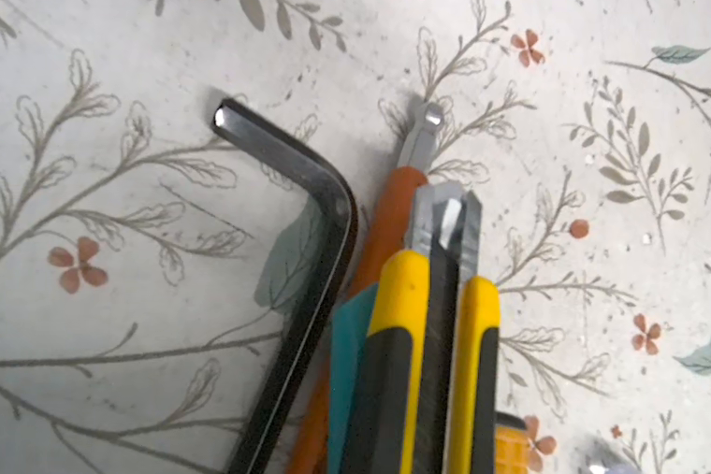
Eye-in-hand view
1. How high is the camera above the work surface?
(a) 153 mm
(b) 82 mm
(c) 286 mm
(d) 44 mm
a
